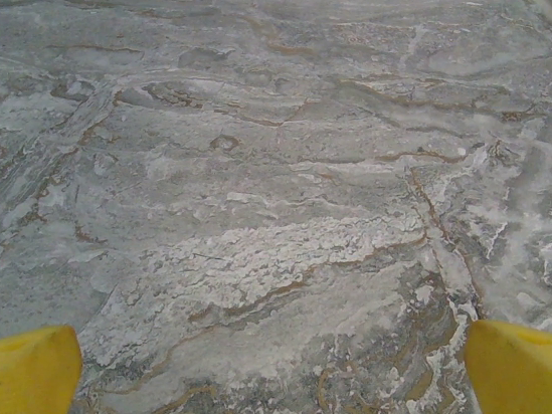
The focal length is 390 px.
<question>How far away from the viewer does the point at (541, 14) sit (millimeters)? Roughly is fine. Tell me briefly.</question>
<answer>That's 281 millimetres.</answer>
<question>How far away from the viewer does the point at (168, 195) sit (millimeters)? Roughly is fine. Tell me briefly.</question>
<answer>That's 187 millimetres.</answer>
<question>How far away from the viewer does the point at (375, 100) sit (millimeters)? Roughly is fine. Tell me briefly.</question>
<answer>That's 227 millimetres.</answer>
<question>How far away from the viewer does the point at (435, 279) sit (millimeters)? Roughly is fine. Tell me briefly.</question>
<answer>That's 164 millimetres.</answer>
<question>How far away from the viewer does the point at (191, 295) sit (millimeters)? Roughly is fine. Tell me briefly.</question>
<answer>That's 159 millimetres.</answer>
